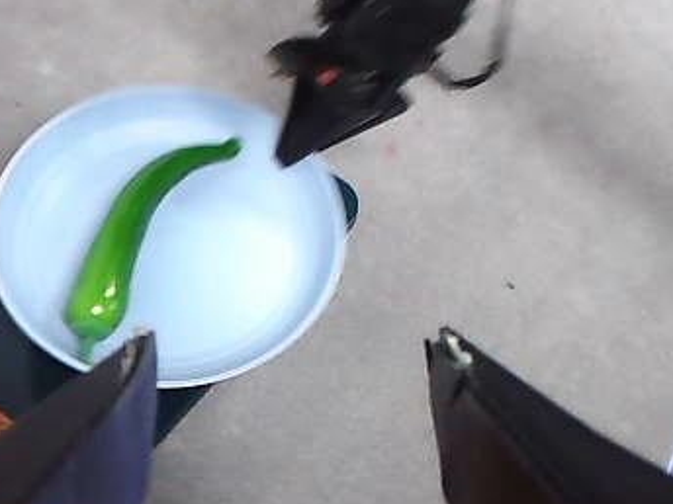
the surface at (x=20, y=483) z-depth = 0.088 metres.
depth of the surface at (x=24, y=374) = 0.520 metres.
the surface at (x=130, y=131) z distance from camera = 0.579 metres.
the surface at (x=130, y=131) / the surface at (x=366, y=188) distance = 0.169 metres.
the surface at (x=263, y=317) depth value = 0.533 metres.
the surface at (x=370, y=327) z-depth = 0.565 metres.
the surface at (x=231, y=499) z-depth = 0.496 metres.
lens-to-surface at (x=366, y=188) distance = 0.628 metres.
